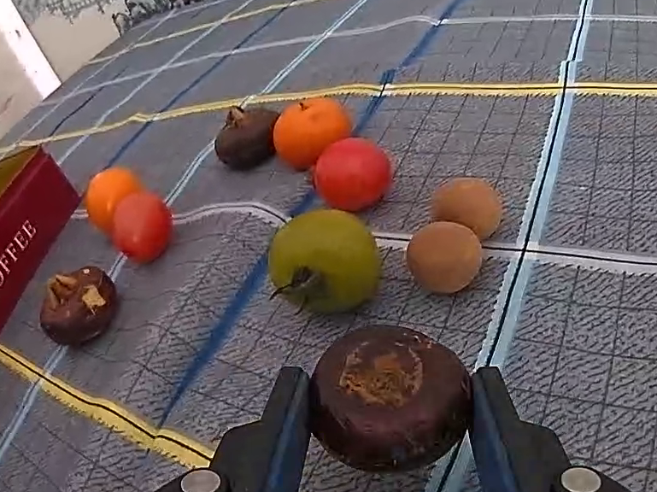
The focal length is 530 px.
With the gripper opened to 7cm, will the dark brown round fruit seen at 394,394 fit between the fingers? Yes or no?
Yes
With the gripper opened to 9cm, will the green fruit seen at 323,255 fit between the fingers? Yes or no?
Yes
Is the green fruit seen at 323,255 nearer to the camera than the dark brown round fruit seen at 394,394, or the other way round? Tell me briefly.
The nearer one is the dark brown round fruit.
